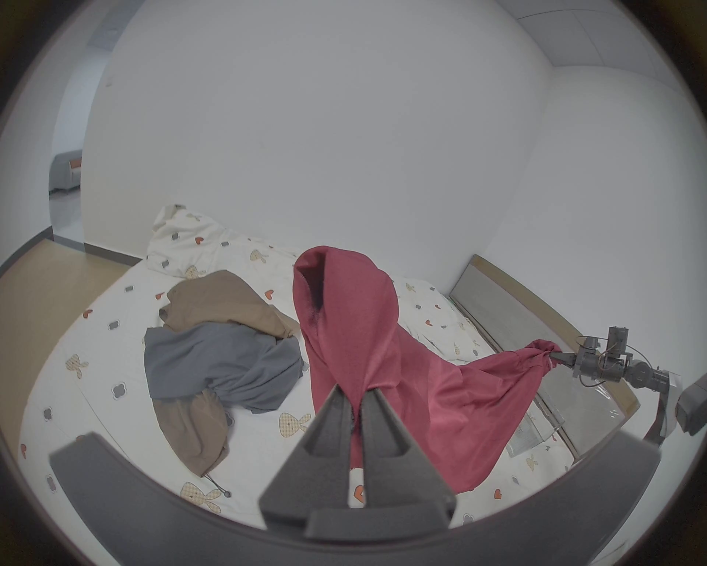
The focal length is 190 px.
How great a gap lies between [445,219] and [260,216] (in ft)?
3.761

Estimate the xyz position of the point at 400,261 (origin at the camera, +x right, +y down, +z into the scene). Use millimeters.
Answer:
(316, -149, 1257)

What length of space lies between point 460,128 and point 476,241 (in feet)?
2.754

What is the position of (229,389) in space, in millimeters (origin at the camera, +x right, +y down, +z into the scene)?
(-232, 197, 290)

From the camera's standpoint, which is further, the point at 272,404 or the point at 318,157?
the point at 318,157

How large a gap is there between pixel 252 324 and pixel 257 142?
876mm

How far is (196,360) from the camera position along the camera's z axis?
27.9cm

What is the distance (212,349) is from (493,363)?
61.0 cm

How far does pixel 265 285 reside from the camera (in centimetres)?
73.1

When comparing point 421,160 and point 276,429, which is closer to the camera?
point 276,429

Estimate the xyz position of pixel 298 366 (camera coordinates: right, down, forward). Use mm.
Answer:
(-137, 203, 441)

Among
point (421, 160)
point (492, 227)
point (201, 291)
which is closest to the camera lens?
point (201, 291)

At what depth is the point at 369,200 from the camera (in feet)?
3.312

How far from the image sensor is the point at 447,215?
1158 mm

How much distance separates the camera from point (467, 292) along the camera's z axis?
4.472ft

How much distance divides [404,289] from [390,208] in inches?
19.46

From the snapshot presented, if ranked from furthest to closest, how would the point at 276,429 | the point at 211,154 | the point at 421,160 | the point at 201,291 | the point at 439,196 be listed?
the point at 439,196, the point at 421,160, the point at 211,154, the point at 201,291, the point at 276,429

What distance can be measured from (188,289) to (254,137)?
789mm

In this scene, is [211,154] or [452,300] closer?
[211,154]

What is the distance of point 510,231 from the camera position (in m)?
1.209

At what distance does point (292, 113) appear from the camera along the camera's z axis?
695 mm

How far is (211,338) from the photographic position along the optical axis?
319mm

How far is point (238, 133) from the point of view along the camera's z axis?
26.90 inches
